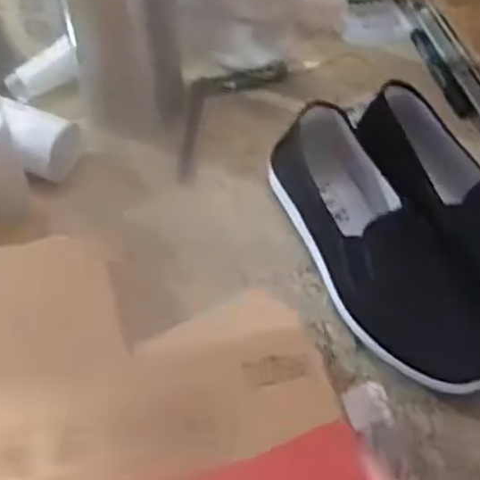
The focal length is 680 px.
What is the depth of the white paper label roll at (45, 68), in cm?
65.6
